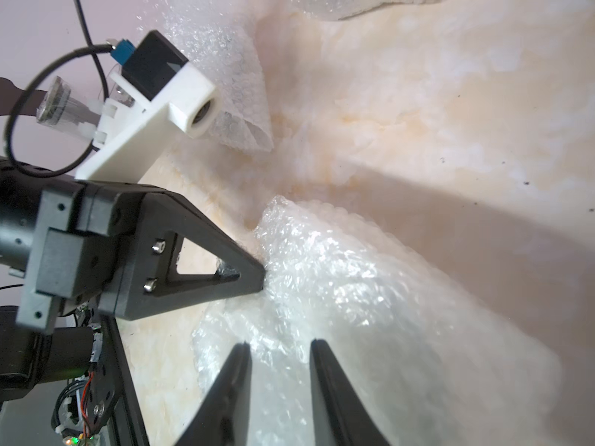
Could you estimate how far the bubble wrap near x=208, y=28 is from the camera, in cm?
25.5

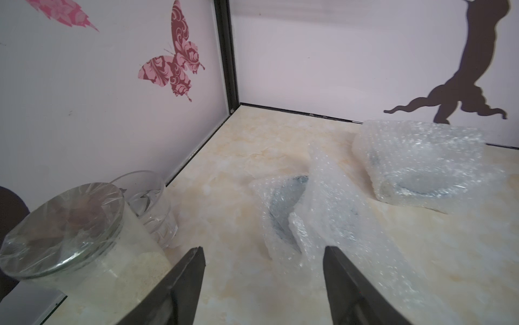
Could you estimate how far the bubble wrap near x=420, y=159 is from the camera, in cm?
27.1

